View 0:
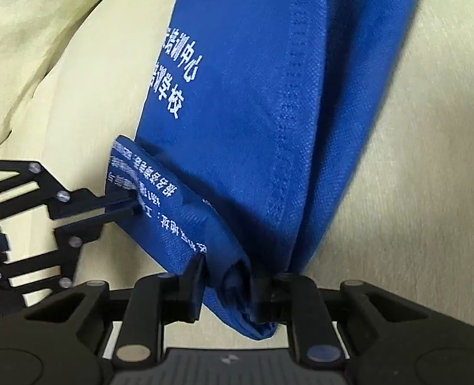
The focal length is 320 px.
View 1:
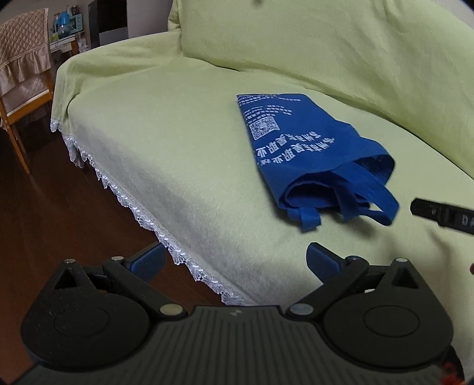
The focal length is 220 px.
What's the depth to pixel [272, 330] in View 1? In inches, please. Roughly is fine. 2 inches
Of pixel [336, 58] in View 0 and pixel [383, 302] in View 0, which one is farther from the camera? pixel [336, 58] in View 0
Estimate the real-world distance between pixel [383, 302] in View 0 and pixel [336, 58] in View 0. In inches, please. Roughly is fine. 5 inches
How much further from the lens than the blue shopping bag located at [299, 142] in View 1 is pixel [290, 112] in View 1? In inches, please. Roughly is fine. 3 inches
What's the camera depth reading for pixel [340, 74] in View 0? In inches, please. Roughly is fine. 6 inches
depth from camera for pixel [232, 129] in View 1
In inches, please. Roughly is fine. 16 inches
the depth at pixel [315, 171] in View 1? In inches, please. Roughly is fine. 9 inches
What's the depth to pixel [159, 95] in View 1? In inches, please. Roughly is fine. 20 inches
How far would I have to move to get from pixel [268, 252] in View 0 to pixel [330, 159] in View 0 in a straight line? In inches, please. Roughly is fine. 2 inches
